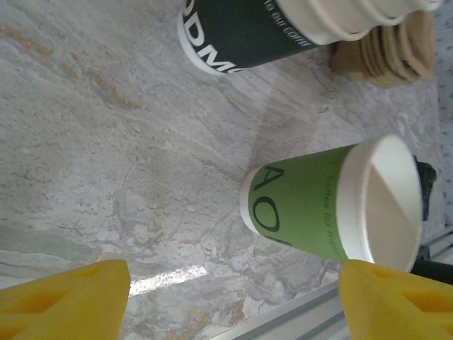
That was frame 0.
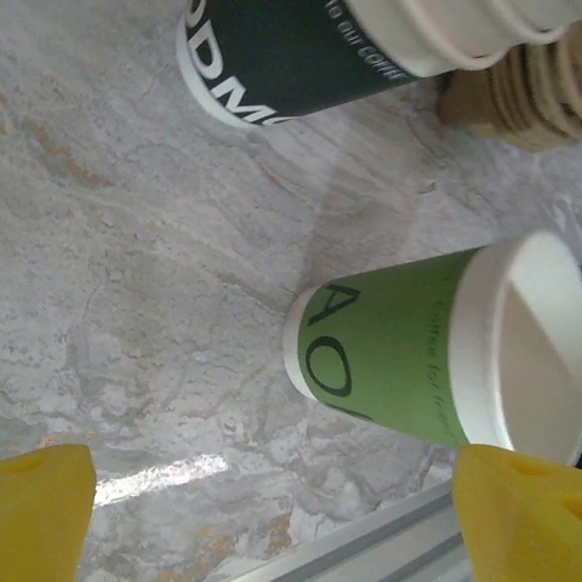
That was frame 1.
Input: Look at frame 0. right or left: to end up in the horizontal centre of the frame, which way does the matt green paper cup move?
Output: left
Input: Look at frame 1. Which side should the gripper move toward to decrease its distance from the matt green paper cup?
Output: right
